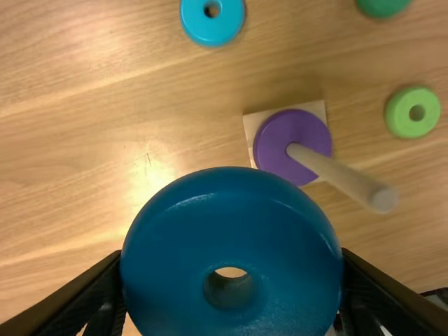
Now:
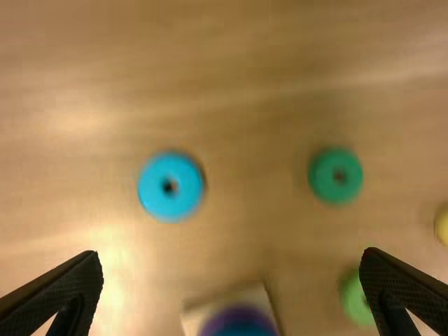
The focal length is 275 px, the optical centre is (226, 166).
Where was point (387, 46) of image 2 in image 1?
out of view
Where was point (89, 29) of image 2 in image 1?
out of view
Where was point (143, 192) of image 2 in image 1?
[187, 18]
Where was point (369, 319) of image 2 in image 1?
[414, 132]
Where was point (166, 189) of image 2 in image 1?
[208, 12]
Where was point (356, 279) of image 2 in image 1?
[403, 95]
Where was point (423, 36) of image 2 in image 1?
out of view
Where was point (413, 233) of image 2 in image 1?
out of view
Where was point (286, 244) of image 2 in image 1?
[331, 68]
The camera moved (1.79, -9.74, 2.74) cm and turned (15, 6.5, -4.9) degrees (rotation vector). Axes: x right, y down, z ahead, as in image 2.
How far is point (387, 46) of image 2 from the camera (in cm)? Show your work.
Same point in image 1: out of view, so can't triangulate
Estimated depth ≈ 31.1 cm
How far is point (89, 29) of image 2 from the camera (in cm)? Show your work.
Same point in image 1: out of view, so can't triangulate
Estimated depth ≈ 26.9 cm
